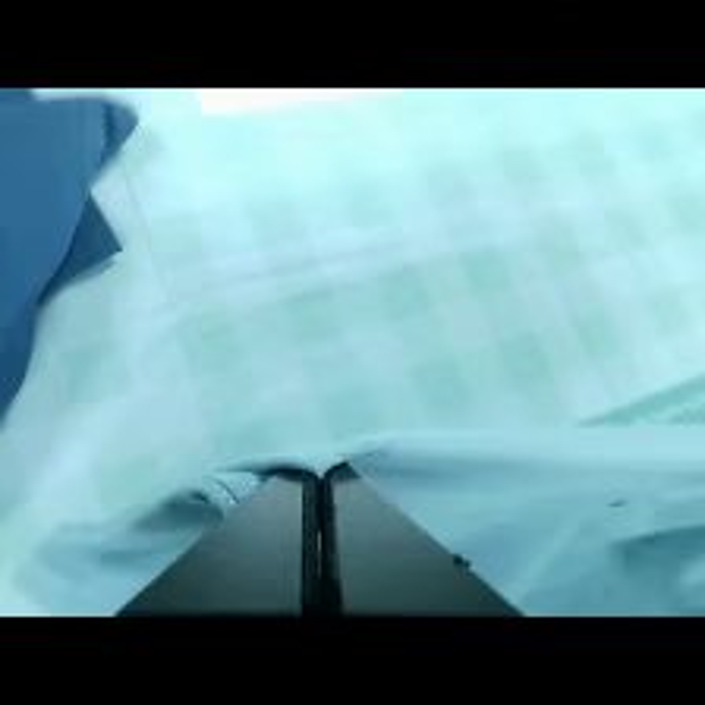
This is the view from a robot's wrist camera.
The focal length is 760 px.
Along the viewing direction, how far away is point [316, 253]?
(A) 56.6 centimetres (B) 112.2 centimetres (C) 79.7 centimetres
(A) 56.6 centimetres
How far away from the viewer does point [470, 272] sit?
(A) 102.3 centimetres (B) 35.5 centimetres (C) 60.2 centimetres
(C) 60.2 centimetres
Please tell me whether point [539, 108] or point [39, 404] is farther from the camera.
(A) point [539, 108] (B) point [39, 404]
(A) point [539, 108]
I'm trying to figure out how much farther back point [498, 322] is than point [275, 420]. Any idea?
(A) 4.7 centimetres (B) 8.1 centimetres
(B) 8.1 centimetres
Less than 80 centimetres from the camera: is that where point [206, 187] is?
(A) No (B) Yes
(B) Yes
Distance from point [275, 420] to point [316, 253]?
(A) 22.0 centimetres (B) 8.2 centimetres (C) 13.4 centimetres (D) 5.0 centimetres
(C) 13.4 centimetres
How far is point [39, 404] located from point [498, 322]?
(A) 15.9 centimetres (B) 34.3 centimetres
(B) 34.3 centimetres
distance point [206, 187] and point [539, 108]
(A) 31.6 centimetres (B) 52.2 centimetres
(A) 31.6 centimetres
